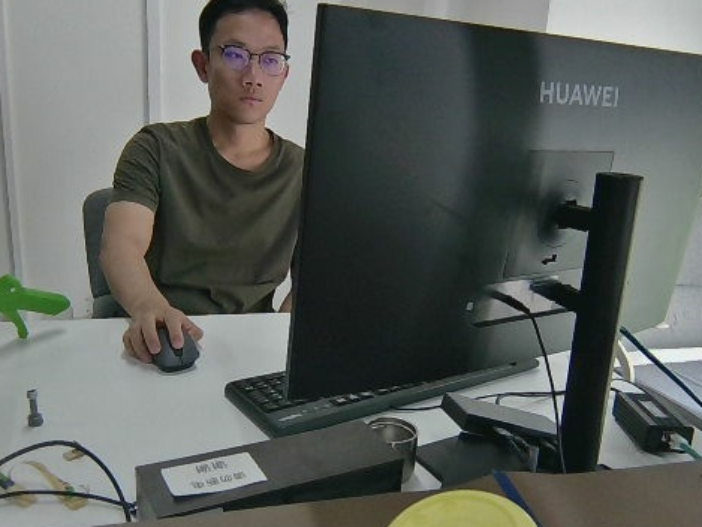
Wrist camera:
the spot at pixel column 406, row 394 distance from lens: 87.6 cm.
the spot at pixel column 362, row 343 distance from lens: 59.8 cm.
the spot at pixel column 250, row 304 distance from lens: 146.9 cm.
the spot at pixel column 407, row 104 distance from lens: 54.3 cm.
